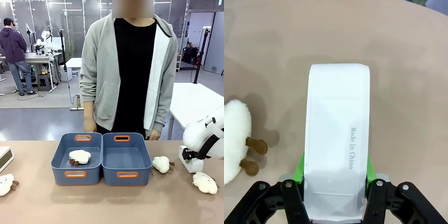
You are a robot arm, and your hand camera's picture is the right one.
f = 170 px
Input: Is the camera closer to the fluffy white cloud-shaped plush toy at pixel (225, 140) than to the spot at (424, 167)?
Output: Yes.
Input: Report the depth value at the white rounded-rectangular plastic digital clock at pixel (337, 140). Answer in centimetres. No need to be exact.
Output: About 12 cm.
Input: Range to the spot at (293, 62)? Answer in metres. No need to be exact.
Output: About 0.20 m.
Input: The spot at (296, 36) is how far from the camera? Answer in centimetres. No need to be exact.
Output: About 21 cm.
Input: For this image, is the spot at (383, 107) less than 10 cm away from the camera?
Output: No.
